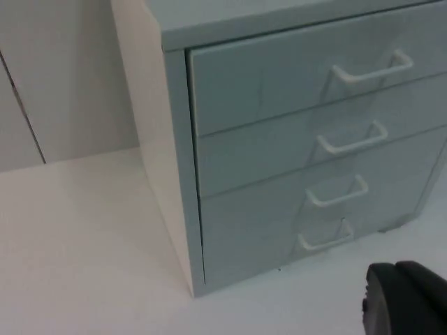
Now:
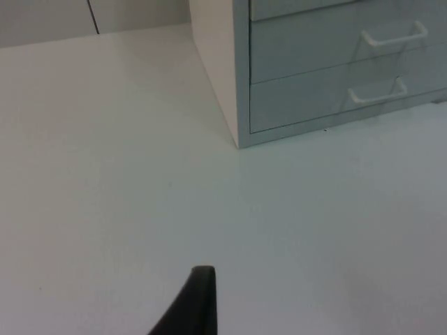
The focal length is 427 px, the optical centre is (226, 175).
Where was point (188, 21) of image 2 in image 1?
[139, 145]
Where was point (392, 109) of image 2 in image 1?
[342, 242]
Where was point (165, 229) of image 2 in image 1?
out of view
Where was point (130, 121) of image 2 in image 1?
[79, 269]
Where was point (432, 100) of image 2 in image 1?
[378, 229]
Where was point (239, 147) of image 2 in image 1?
[194, 296]
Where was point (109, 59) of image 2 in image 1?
[56, 193]
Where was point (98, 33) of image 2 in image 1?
[45, 163]
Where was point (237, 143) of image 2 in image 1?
[191, 290]
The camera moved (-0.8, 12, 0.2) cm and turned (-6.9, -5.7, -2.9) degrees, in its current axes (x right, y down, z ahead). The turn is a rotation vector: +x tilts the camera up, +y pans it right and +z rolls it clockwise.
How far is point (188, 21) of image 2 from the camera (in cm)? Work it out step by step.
Match in image 1: (139, 145)
Lens distortion: small
With the camera's turn undone = (139, 145) rotated by (6.9, 5.7, 2.9) degrees = (184, 90)
Disparity in y = 90 - 21 = 69 px
Pixels from centre = 90 - 175 = -85 px
Depth = (focal length * move down - pixels from centre * move ahead) / disparity = (427 * 12 - (-85) * 0.2) / 69 = (5124 - (-17)) / 69 = 5141 / 69 = 74.5 cm
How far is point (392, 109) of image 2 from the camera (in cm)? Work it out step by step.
Match in image 1: (342, 242)
Lens distortion: small
With the camera's turn undone = (342, 242) rotated by (6.9, 5.7, 2.9) degrees = (385, 198)
Disparity in y = 198 - 109 = 89 px
Pixels from centre = 198 - 175 = 23 px
Depth = (focal length * move down - pixels from centre * move ahead) / disparity = (427 * 12 - 23 * 0.2) / 89 = (5124 - 4.6) / 89 = 5119.4 / 89 = 57.5 cm
